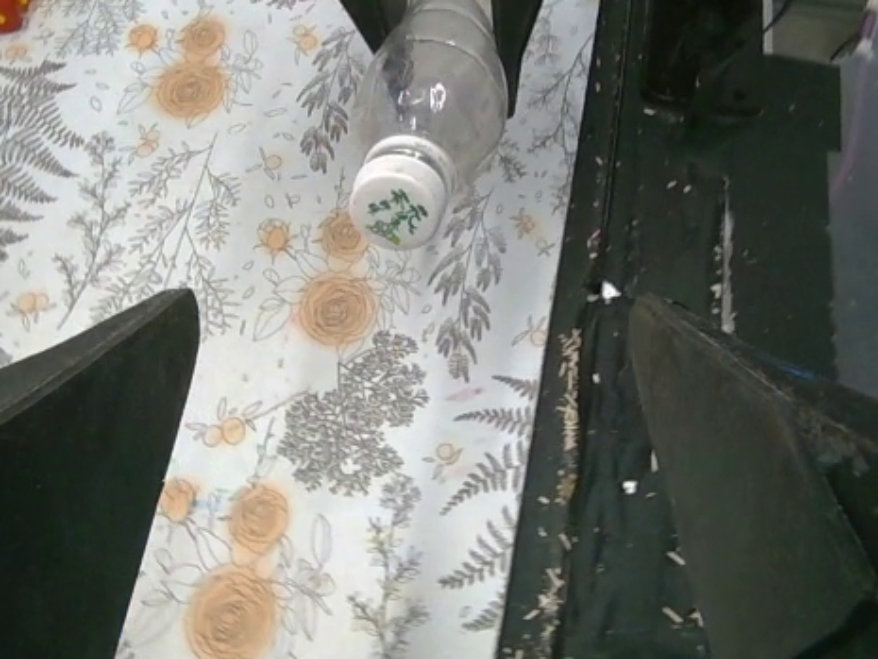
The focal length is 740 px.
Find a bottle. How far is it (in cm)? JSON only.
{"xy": [429, 116], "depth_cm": 25.4}
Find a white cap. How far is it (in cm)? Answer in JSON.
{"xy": [401, 195], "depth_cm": 22.5}
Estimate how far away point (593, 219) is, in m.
0.41
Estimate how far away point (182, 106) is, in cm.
44.4
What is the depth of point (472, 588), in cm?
32.1
